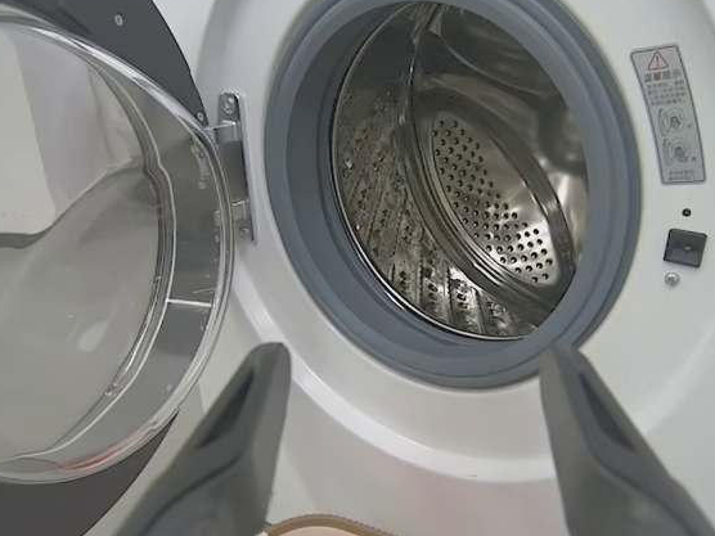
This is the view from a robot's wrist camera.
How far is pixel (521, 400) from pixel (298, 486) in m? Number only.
0.319

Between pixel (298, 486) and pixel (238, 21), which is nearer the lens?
pixel (238, 21)

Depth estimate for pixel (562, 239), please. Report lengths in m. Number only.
0.777

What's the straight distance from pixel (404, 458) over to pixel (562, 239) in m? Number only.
0.354

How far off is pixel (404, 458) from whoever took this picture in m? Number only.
0.590

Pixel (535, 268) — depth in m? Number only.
0.829

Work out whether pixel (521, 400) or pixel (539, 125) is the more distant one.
pixel (539, 125)

